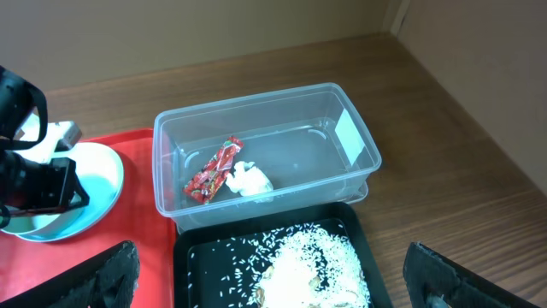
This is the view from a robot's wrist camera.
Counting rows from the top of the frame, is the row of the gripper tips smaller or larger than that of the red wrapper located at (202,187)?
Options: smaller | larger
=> larger
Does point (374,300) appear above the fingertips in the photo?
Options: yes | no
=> no
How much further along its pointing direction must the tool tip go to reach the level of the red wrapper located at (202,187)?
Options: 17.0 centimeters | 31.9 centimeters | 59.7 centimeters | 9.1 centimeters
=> 31.9 centimeters
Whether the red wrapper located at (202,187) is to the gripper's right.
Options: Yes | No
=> No
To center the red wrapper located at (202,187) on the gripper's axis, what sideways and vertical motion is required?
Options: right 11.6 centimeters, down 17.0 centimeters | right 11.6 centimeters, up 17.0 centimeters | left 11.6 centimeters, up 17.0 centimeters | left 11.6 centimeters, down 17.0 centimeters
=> left 11.6 centimeters, down 17.0 centimeters
